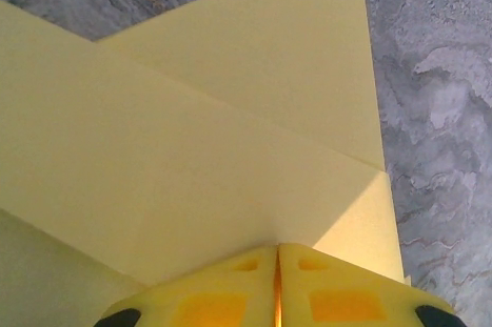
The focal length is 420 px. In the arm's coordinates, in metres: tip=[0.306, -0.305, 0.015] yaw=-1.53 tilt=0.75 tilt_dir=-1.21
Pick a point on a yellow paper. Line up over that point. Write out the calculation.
Yellow paper: pixel (160, 179)
Going straight down, the gripper lands at: (273, 266)
Gap right in the image ≈ -0.027 m
Gap up in the image ≈ 0.028 m
Image right, in the arm's axes = (cos(yaw), sin(yaw)) = (cos(-1.53), sin(-1.53)) = (0.041, -0.999)
Image up, in the arm's axes = (-sin(yaw), cos(yaw)) = (0.999, 0.041)
Move = gap right × image right + gap up × image up = -0.027 × (0.041, -0.999) + 0.028 × (0.999, 0.041) = (0.027, 0.028) m
Target = tip + move = (0.306, -0.305) + (0.027, 0.028) = (0.333, -0.277) m
Distance to move = √(0.027² + 0.028²) = 0.039 m
Lined up already (within 0.02 m)? 0.039 ≥ 0.02, so no
